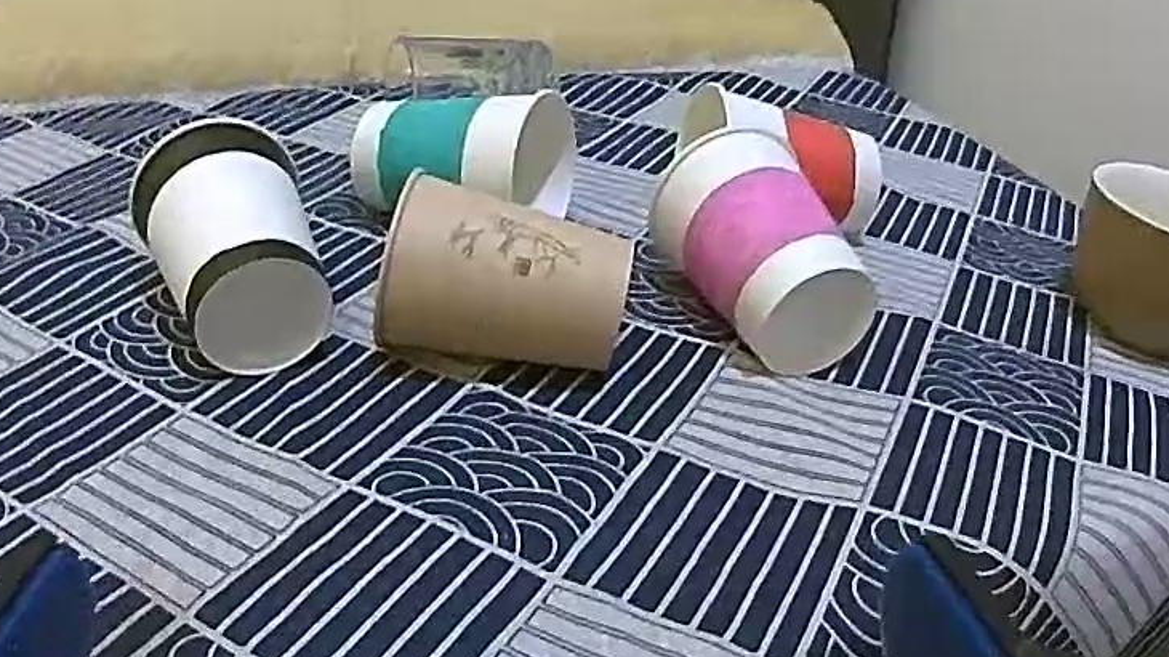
**Question:** Exchanging the black-and-white cup at pixel 234,245 with the brown cup at pixel 506,278, does the black-and-white cup at pixel 234,245 travel toward the image's right or left side?
**Answer:** right

**Question:** Suppose you stand behind the camera facing the same way. Which shoulder, right or left, is the pink cup at pixel 763,245 closer to?
**Answer:** right

**Question:** Would it be a mistake to describe the pink cup at pixel 763,245 as being to the right of the black-and-white cup at pixel 234,245 in this photo?
**Answer:** no

